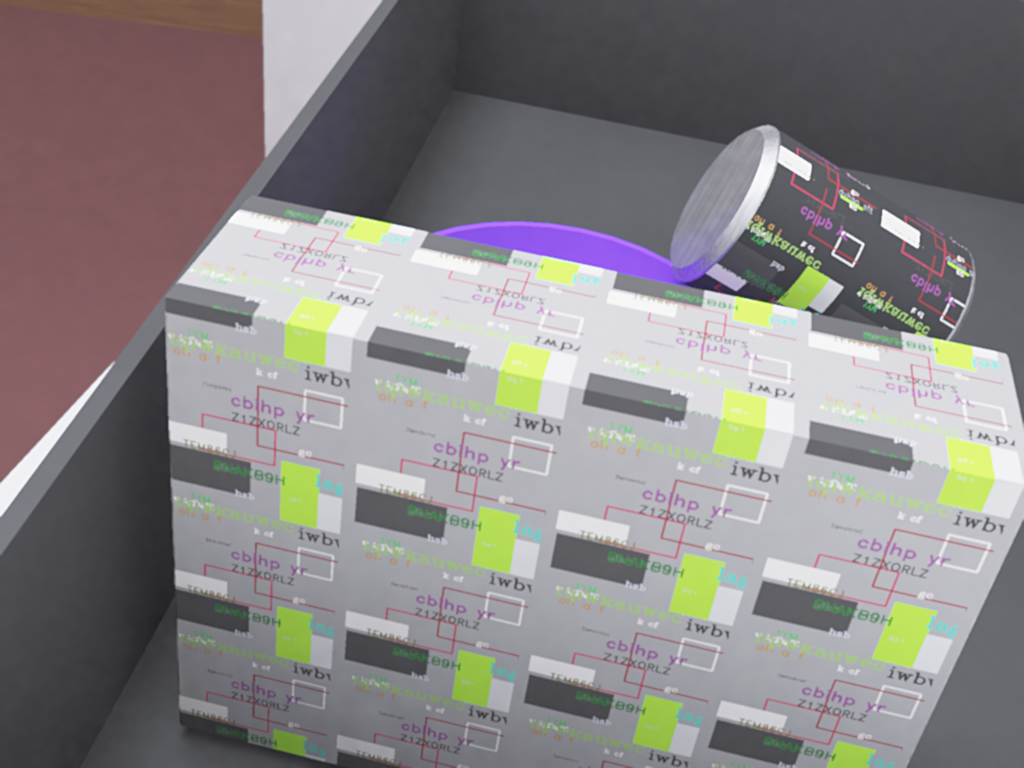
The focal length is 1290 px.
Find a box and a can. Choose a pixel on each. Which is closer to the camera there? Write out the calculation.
Box: at (564, 509), depth ≈ 33.8 cm
Can: at (818, 242), depth ≈ 51.2 cm
Depths: 33.8 < 51.2
Closer to the camera: box
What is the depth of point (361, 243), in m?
0.360
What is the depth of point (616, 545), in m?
0.341
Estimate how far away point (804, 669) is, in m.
0.352
